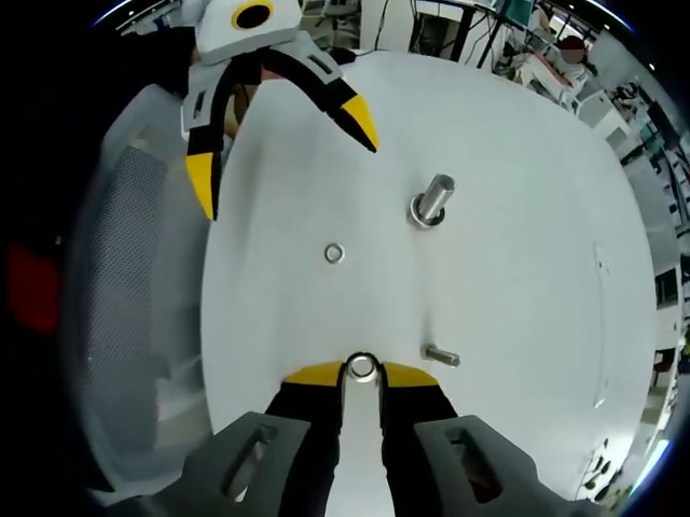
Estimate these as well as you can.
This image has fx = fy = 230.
Q1. The carried washer seen at <362, 365> closer than 3.5 in to the lens? True or false?
A1. False

Q2. The spot at pixel <275, 360> nearer to the lens than the spot at pixel <308, 431>? True or false?
A2. False

Q3. Is the camera closer to the spot at pixel <437, 161> than to the spot at pixel <429, 319>? True or false?
A3. False

